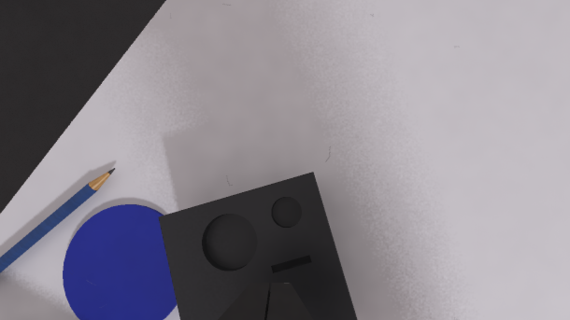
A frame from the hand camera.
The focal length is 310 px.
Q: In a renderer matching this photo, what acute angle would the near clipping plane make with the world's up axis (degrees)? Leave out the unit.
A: 80
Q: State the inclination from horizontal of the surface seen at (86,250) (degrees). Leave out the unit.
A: 0
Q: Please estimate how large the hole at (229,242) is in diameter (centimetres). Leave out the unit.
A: 3
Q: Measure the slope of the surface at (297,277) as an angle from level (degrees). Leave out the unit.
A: 0
